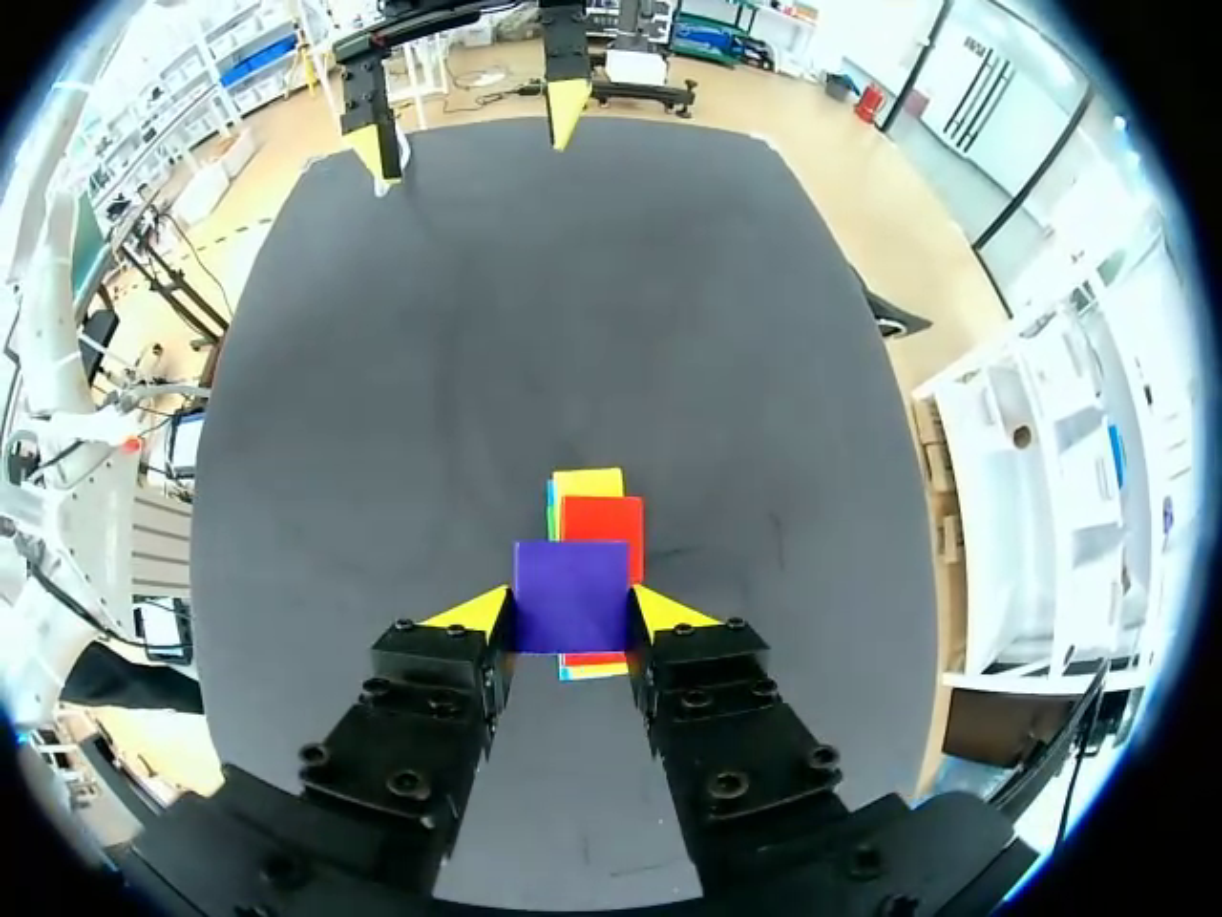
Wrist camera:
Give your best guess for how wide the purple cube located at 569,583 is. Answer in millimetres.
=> approximately 35 mm
